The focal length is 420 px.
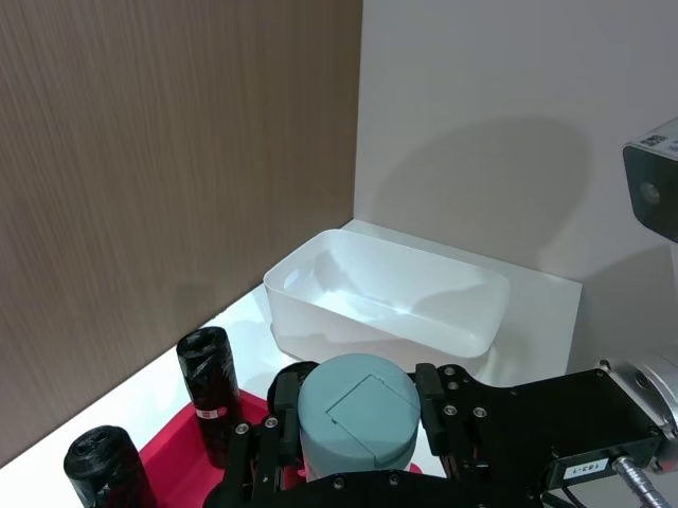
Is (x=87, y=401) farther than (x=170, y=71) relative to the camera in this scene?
Yes

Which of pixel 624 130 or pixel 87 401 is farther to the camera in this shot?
pixel 624 130

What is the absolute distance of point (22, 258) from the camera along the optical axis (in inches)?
15.87

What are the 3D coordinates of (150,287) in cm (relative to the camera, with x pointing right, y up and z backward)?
(-24.9, -5.1, -54.5)

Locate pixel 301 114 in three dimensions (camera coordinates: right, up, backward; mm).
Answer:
(-67, 228, -709)

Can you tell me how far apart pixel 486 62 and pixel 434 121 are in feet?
0.438

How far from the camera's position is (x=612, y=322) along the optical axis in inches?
30.26

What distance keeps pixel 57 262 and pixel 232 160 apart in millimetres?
263

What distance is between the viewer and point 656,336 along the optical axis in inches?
29.04

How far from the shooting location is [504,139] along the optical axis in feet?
2.411

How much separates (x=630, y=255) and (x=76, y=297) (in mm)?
828

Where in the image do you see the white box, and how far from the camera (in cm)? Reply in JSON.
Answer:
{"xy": [319, 333], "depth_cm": 53.2}

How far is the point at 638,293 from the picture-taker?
0.724m

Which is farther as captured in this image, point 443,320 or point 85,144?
point 443,320

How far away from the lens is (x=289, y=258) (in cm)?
60.3

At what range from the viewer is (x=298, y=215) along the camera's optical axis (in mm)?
792

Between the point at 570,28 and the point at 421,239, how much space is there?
46.0 cm

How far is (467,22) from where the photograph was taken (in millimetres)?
687
